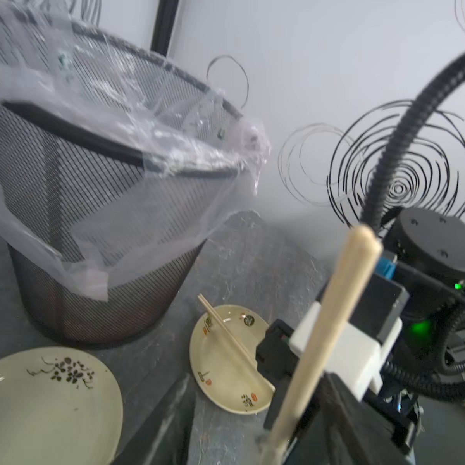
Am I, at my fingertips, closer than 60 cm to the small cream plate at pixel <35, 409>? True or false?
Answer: true
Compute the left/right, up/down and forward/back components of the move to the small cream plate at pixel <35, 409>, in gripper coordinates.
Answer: left: 21.8 cm, then down: 17.1 cm, then forward: 9.3 cm
